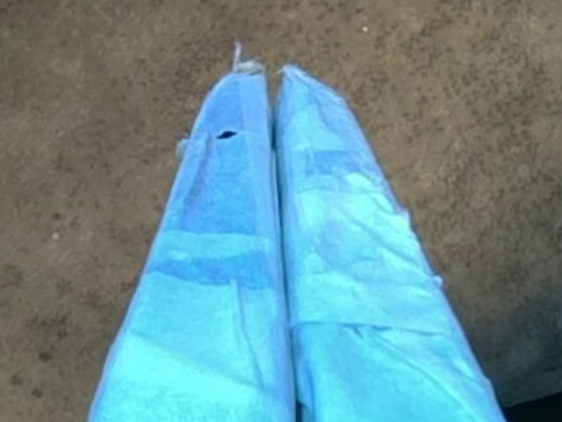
- point 430,4 depth from viewpoint: 47.2 centimetres
- sensor-to-point 538,130 distance: 50.3 centimetres
- distance point 93,206 to point 538,130: 25.3 centimetres
